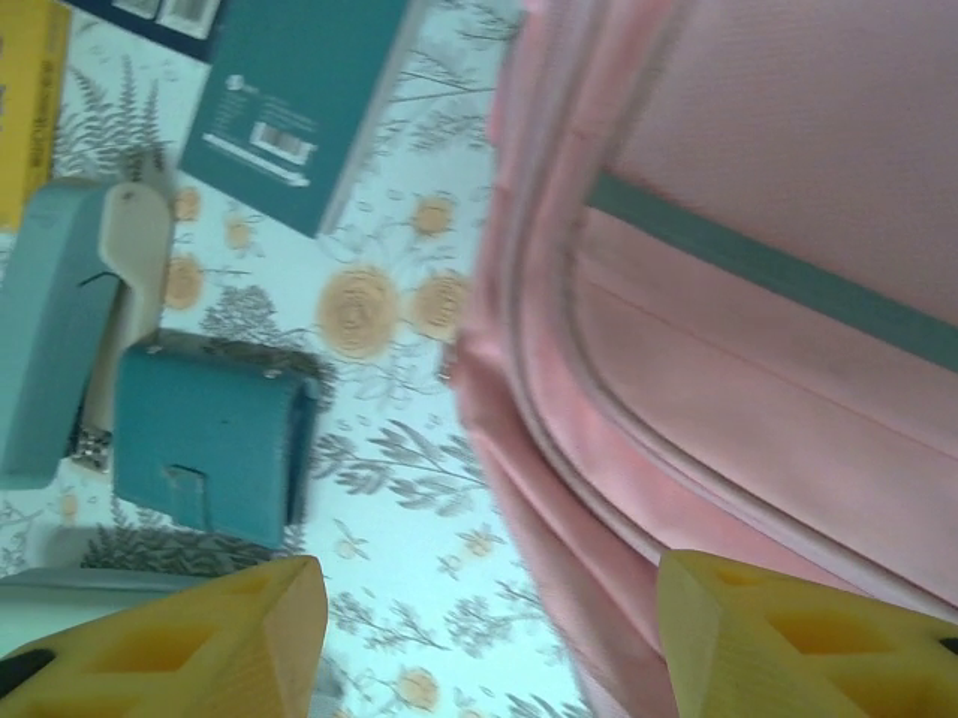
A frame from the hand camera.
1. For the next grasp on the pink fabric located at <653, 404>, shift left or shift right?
Should be right.
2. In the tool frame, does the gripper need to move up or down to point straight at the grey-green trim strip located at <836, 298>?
It's up.
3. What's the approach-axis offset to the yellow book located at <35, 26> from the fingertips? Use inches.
It's 11.7 inches.
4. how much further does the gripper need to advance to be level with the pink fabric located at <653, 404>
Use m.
Something like 0.065 metres.
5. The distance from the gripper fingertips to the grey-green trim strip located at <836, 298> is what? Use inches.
approx 4.3 inches
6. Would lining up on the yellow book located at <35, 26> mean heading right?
no
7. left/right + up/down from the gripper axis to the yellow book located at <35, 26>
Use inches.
Go 9.6 inches left and 4.0 inches up.
